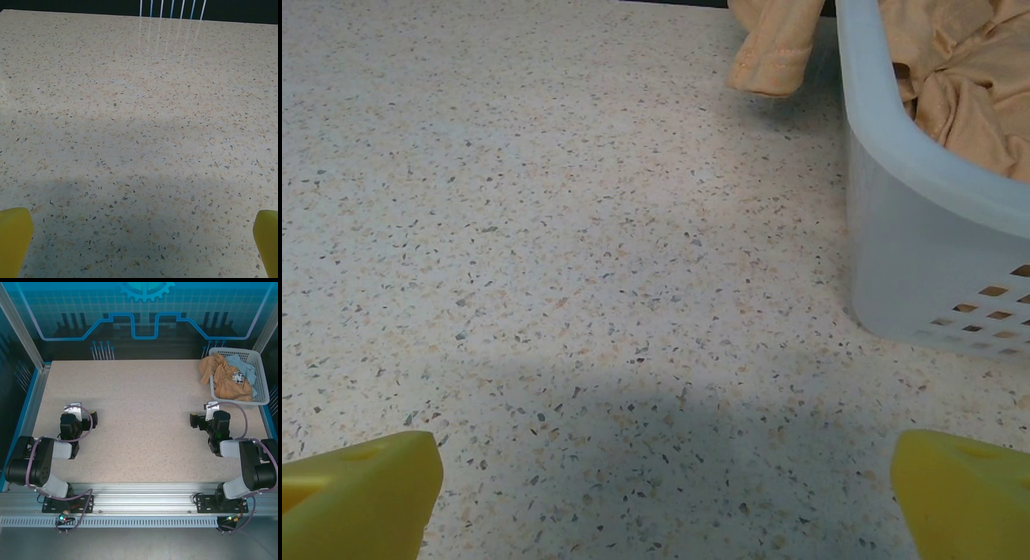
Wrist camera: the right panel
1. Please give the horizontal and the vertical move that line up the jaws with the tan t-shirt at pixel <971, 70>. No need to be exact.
Right by 142 mm, up by 69 mm
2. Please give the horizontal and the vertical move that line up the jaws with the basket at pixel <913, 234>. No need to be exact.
Right by 71 mm, up by 28 mm
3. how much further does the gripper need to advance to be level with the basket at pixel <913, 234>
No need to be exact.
55 mm
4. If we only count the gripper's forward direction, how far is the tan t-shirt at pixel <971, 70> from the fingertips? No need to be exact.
162 mm
